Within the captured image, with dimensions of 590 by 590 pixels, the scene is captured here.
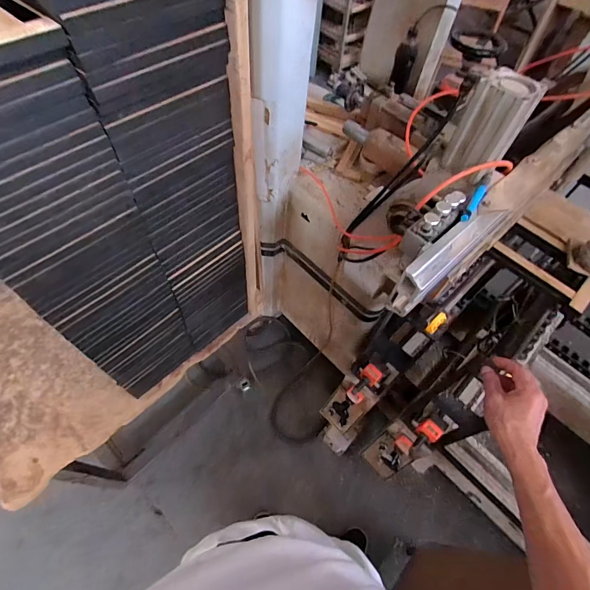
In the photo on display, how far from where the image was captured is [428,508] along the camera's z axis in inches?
54.84

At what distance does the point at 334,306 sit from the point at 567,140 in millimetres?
831

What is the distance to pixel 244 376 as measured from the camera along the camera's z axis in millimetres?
1539

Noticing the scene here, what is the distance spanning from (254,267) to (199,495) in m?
1.061

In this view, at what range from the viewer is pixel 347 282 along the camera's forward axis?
3.687 feet

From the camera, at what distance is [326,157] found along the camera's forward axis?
3.615ft

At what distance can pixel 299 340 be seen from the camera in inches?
69.61

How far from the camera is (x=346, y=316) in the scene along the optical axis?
1.280 meters

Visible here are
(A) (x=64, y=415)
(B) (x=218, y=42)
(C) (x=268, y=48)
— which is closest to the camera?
(B) (x=218, y=42)

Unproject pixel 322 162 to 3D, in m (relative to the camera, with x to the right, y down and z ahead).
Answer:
(0.091, -0.434, 1.098)

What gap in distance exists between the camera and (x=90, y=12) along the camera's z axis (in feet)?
0.999

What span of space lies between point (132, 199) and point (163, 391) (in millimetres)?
583

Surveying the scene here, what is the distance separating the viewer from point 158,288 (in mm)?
616

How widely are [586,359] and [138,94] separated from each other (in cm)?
201.2

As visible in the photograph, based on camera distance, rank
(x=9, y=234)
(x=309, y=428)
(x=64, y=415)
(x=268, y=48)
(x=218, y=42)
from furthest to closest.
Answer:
(x=309, y=428), (x=64, y=415), (x=268, y=48), (x=218, y=42), (x=9, y=234)

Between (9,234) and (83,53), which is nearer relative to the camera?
(83,53)

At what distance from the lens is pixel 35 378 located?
869 mm

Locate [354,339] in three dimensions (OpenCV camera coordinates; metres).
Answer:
(0.236, 0.175, 1.320)

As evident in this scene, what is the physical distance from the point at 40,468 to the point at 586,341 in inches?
80.81

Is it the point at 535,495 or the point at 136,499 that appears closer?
the point at 535,495

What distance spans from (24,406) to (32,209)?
0.695 meters

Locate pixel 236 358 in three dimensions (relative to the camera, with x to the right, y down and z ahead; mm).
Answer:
(-272, 296, 1550)

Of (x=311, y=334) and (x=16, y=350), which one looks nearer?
(x=16, y=350)
